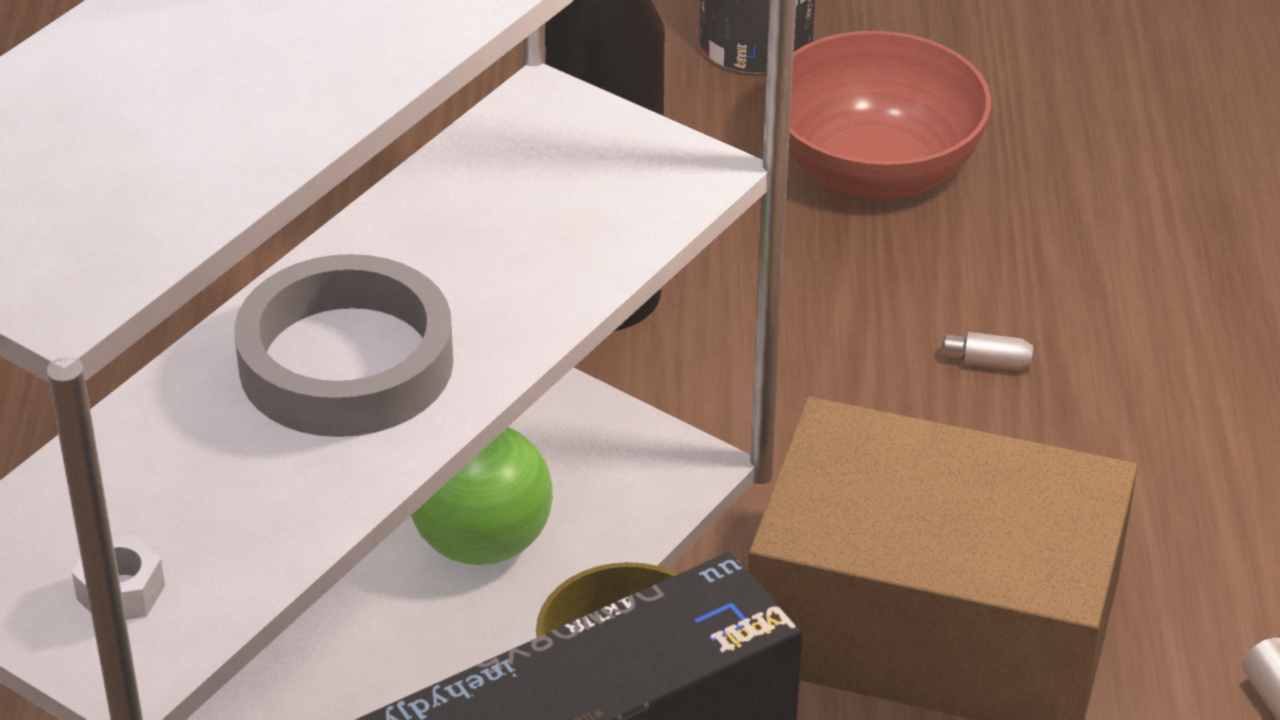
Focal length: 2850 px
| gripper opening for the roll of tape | 0.1 m. |
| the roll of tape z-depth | 1.3 m. |
